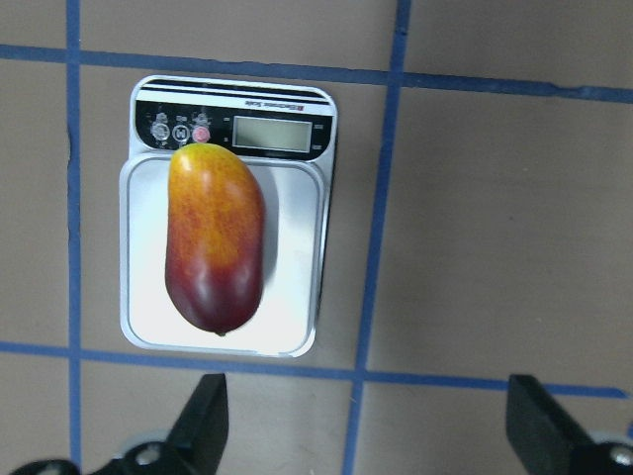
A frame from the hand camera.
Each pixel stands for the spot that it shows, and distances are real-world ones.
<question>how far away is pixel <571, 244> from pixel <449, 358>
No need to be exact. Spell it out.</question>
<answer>thirteen centimetres</answer>
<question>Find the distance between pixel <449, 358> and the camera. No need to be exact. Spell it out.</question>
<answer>thirty-eight centimetres</answer>
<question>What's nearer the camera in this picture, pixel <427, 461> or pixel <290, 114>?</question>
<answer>pixel <290, 114></answer>
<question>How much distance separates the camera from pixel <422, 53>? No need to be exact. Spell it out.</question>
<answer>thirty-four centimetres</answer>
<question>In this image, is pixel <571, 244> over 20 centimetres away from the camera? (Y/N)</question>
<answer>Y</answer>
